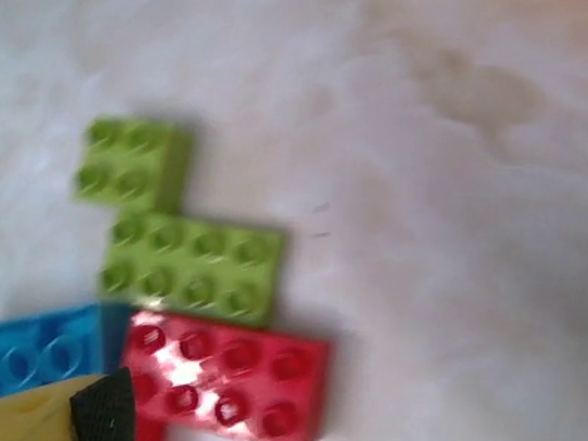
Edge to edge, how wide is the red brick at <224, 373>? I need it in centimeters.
Roughly 3.3cm.
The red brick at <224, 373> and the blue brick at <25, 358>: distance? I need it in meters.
Roughly 0.074m.
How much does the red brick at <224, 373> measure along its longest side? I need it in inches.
Roughly 2.6in.
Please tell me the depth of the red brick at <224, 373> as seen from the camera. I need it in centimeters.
Roughly 17.9cm.
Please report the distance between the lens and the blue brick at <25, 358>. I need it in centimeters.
Roughly 19.5cm.
